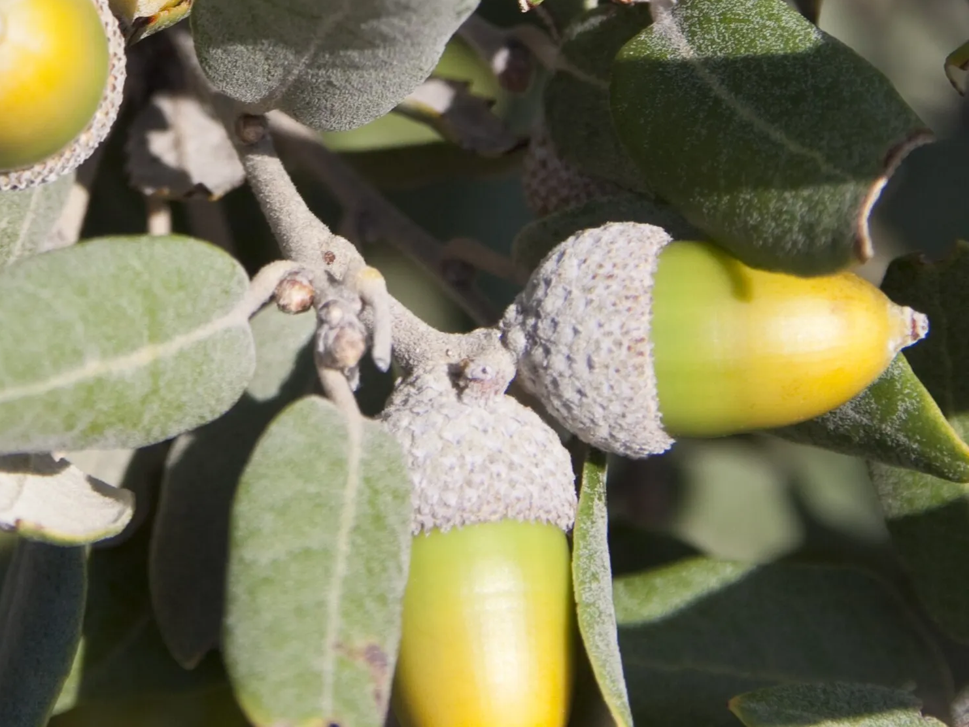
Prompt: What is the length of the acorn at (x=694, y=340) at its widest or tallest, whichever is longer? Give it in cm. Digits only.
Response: 3.1

